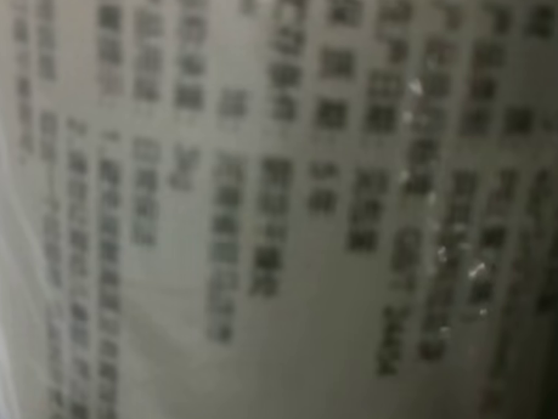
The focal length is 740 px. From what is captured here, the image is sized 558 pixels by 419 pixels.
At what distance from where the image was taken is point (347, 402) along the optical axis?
0.225 feet

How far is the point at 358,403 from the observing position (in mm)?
69

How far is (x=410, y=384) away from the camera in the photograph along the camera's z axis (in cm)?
6.9

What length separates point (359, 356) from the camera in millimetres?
67

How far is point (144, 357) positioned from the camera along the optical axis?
69 millimetres

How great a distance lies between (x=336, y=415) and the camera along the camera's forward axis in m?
0.07

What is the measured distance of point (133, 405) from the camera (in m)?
0.07

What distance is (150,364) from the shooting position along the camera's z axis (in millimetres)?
69
